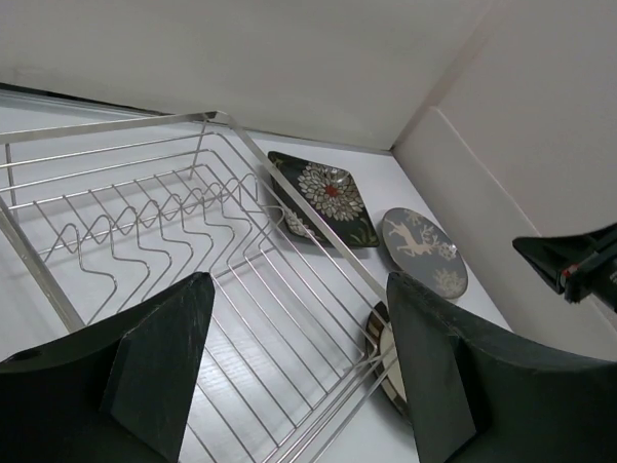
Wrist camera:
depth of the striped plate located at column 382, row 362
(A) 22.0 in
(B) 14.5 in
A
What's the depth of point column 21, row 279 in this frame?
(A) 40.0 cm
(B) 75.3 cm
A
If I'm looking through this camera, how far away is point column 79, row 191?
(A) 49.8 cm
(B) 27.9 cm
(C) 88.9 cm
A
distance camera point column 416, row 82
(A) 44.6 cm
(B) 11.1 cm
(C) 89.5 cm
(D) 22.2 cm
C
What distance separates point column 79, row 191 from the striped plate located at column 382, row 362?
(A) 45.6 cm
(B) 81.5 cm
A
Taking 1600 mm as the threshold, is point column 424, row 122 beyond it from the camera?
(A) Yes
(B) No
B
